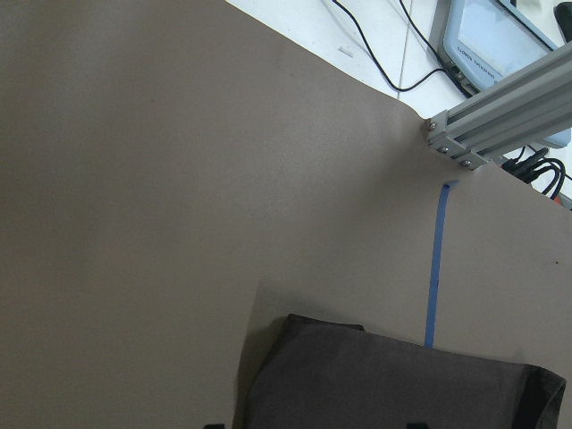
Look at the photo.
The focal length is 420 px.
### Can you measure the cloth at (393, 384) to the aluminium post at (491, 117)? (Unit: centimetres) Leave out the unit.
23.8

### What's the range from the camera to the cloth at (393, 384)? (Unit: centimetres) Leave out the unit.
32.9

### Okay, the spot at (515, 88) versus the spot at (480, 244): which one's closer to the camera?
spot at (515, 88)

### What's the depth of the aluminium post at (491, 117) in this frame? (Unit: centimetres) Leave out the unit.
35.7

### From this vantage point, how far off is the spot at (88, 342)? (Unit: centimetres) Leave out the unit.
23.8

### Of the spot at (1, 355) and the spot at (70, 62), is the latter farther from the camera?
Yep.

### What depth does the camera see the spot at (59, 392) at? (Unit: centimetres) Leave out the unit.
22.6

